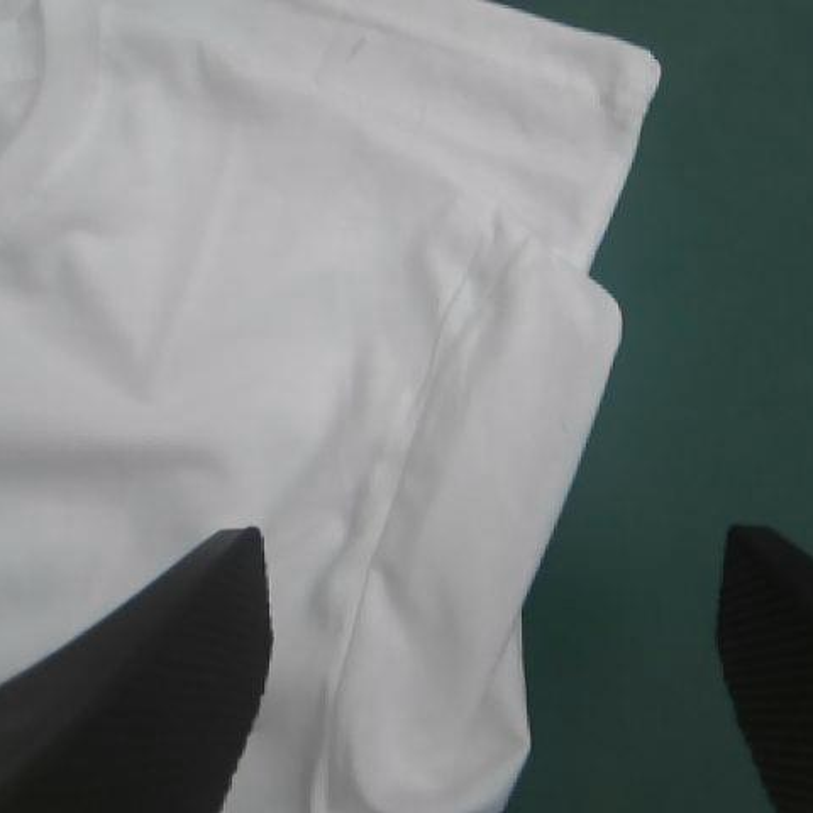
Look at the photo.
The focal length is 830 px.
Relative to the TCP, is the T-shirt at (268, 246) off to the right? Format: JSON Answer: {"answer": false}
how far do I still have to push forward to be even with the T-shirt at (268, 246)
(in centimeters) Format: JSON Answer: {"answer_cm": 19.4}
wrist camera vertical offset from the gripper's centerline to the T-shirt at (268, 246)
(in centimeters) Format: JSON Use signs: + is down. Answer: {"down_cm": -0.7}
